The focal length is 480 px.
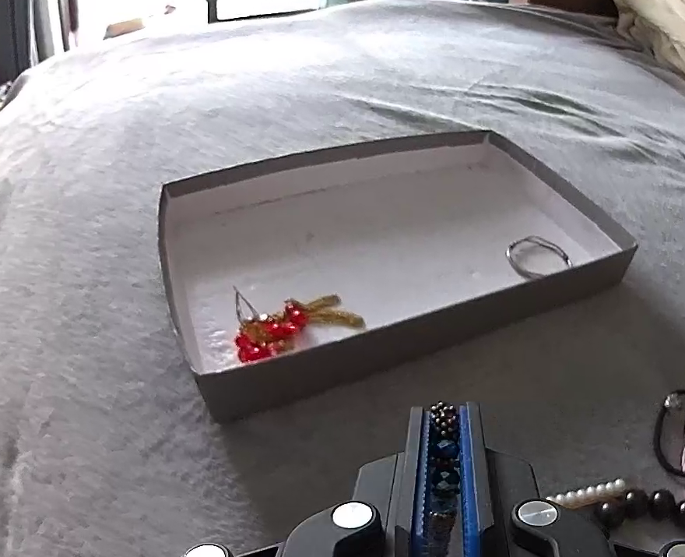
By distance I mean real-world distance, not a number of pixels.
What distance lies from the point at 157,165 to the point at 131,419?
0.933ft

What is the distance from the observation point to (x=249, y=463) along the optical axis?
0.687ft

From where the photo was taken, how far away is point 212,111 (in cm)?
53.5

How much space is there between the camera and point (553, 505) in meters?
0.073

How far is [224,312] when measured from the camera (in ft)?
0.931

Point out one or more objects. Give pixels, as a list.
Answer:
- blue bead bracelet (444, 467)
- dark round-bead string (669, 510)

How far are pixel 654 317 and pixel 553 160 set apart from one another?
0.740 feet

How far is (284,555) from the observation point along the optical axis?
69mm

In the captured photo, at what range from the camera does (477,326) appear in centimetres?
26.0

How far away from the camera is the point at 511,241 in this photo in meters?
0.343

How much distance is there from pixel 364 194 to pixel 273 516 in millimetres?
266

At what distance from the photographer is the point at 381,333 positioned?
0.228 metres

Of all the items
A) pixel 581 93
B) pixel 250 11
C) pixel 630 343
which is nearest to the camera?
pixel 630 343

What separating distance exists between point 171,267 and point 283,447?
0.468ft

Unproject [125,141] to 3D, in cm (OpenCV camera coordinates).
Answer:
(-24.8, -15.1, 48.4)

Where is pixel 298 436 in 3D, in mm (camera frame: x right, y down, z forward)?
(-23, 74, 221)

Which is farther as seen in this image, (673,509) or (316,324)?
(316,324)

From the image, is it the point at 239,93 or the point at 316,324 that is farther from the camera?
the point at 239,93
